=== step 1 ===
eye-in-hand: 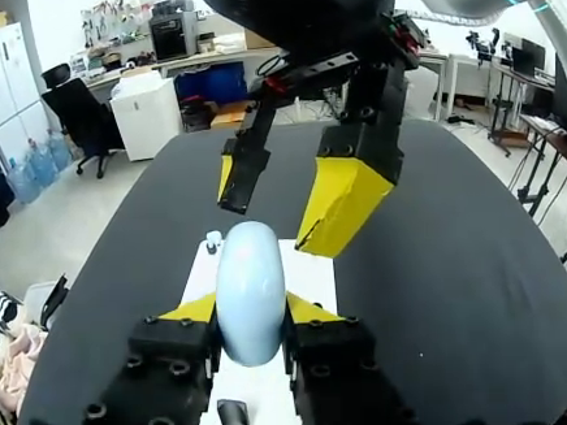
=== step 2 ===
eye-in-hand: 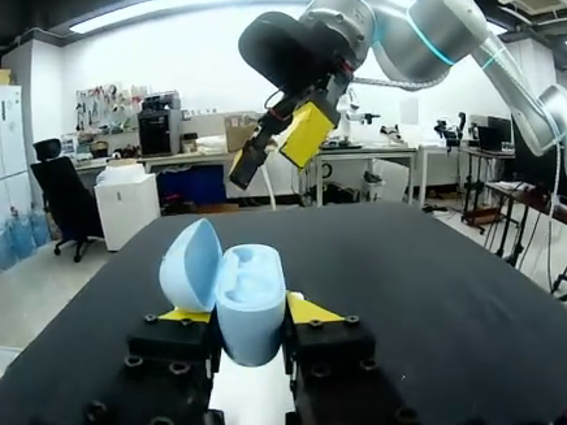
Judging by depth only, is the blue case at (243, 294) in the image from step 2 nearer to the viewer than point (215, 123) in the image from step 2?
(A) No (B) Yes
B

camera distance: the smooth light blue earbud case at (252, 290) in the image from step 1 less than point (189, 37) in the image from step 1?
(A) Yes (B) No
A

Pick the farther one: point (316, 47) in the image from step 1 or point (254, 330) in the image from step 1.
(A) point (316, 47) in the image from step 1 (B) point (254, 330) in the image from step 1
A

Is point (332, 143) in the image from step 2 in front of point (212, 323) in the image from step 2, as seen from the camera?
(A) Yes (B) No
B

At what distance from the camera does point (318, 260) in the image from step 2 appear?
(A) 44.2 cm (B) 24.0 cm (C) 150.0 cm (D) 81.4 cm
A

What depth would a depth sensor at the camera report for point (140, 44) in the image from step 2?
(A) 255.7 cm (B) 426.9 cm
A

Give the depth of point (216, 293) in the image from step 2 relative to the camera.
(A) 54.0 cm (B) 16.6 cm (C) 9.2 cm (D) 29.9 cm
C

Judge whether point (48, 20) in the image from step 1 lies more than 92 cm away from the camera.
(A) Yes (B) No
A

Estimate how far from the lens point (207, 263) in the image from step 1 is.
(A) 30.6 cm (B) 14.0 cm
A

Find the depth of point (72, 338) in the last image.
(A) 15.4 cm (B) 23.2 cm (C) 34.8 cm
B

